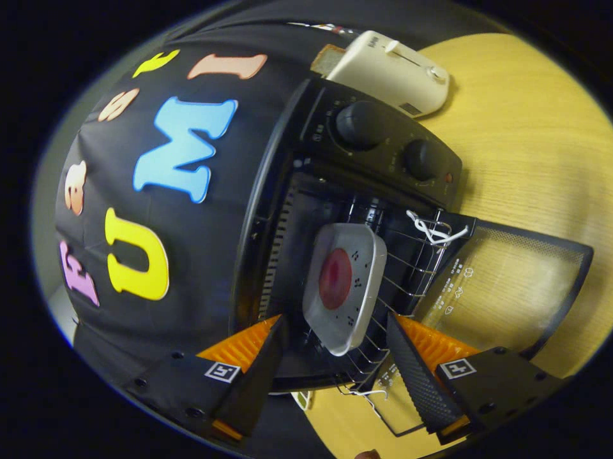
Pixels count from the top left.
What's nearer the camera in this picture, point (437, 336) or point (440, 98)? point (437, 336)
Please tell me the depth of point (506, 246) as seen from the camera. In cm, please. 10.6
From point (506, 246), how far is point (440, 98) in cm? 23.7
When you look at this picture and think about how far things are from the camera, which would you say is nearer, point (362, 126) or point (451, 254)? point (362, 126)
